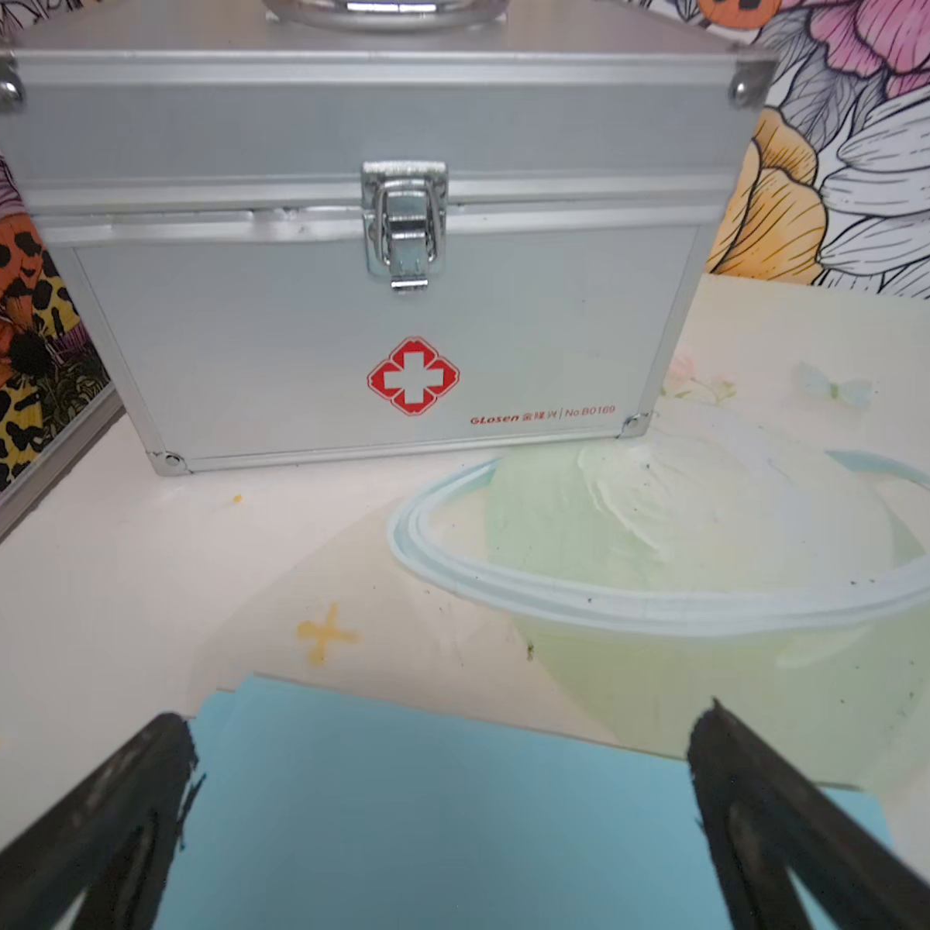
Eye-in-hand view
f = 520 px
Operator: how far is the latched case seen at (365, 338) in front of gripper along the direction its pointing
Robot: 14.1cm
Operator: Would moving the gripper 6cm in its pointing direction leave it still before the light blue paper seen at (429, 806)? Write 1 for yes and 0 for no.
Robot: 0
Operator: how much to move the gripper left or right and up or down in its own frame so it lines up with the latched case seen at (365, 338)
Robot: 3.3cm to the left / 3.2cm up
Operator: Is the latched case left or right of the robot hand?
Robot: left
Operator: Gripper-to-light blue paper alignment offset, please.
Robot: 0.6cm to the left / 7.4cm down
